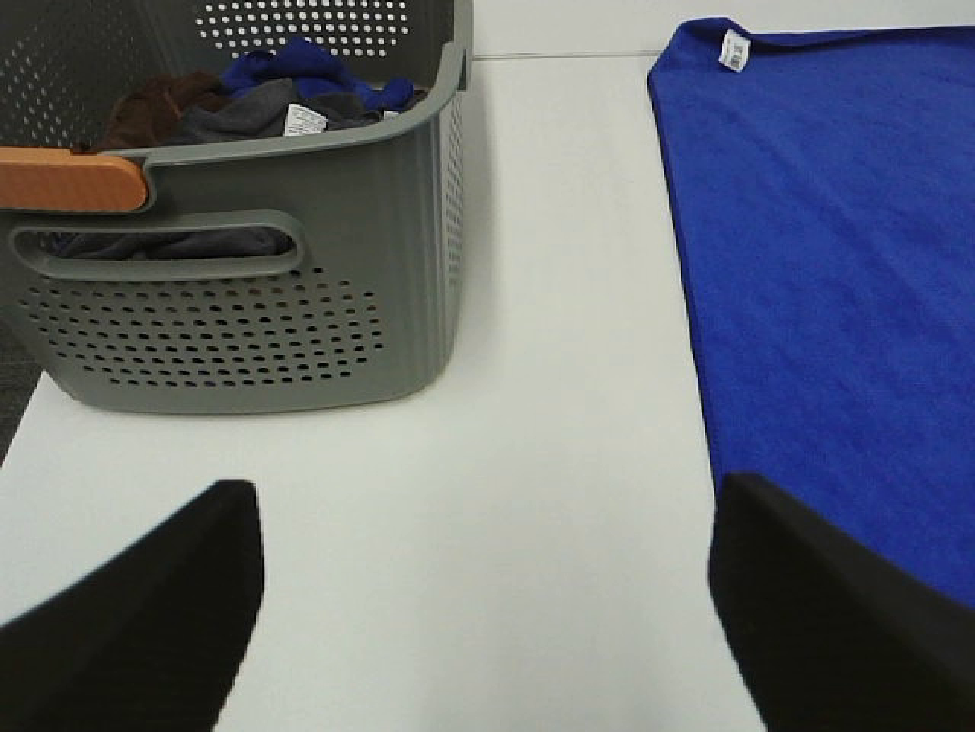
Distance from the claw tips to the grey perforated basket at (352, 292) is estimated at twenty-five centimetres.
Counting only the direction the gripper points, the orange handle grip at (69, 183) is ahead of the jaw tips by nineteen centimetres.
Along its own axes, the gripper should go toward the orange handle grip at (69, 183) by fifteen centimetres to the left and two centimetres up.
